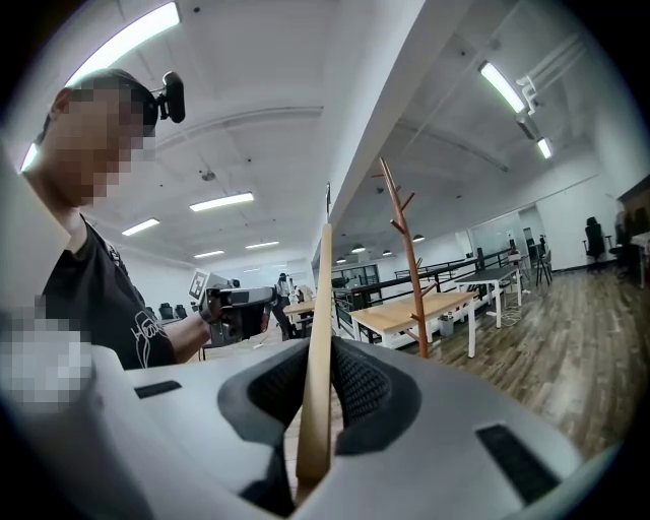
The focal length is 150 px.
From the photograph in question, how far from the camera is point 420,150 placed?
8.092 feet

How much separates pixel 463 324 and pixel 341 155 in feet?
10.012

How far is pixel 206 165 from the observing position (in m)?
1.999

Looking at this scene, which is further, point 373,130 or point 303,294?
point 303,294

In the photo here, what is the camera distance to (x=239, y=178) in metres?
2.727

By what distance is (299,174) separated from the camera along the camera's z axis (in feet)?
10.022

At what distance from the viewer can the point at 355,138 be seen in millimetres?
1038

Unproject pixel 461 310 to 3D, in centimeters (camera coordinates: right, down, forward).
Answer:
(235.4, 84.4, 207.8)

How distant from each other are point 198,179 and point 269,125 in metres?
1.823

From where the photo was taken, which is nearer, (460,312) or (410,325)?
(410,325)

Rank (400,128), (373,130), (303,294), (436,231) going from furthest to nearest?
(436,231) → (303,294) → (400,128) → (373,130)

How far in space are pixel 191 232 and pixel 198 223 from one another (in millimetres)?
602

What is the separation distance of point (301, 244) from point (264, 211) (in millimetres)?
1985

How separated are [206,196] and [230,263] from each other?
113.79 inches

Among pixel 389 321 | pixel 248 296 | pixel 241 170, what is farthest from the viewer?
pixel 241 170

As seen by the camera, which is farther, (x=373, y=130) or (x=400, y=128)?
(x=400, y=128)

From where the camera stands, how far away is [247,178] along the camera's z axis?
279.7 centimetres

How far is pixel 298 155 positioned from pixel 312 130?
61.0 centimetres

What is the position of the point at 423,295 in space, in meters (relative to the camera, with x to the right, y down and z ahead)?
(0.412, 0.142, 0.578)

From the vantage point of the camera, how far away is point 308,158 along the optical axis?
2647 millimetres

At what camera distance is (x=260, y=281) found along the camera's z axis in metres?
5.294

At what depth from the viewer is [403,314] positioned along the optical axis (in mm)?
1249

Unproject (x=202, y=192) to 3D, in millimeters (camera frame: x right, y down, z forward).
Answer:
(-2711, -1529, 2710)
